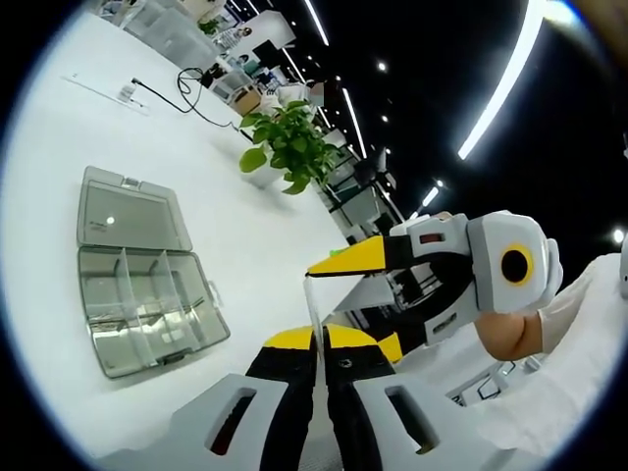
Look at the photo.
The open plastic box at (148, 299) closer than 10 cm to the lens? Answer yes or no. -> no
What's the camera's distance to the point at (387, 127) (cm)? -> 425.1 cm
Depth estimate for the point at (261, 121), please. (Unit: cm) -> 56.7 cm
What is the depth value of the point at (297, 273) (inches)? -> 23.2 in
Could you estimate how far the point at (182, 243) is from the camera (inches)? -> 9.3 in
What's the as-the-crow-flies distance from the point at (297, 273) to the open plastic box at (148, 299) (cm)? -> 44.2 cm
